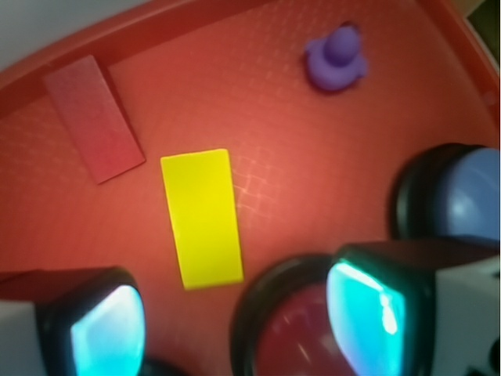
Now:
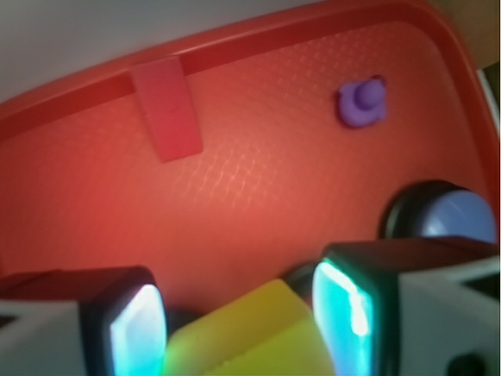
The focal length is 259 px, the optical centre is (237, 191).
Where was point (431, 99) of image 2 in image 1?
[421, 53]
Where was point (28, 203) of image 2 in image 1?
out of view
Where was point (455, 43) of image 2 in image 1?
out of view
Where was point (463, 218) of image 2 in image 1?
[492, 183]
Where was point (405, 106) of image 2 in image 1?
[392, 63]
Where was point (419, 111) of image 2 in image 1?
[410, 68]
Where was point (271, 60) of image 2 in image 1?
[220, 30]
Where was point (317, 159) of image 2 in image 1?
[292, 137]
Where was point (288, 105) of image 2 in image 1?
[247, 77]
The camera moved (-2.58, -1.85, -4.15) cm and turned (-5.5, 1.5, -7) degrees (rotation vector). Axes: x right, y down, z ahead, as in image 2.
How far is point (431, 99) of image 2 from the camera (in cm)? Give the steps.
Match in image 1: (421, 53)
Lens distortion: too large to triangulate
Depth ~ 20.1 cm
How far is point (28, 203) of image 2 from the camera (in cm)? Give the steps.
Match in image 1: out of view, so can't triangulate
Depth ~ 17.0 cm
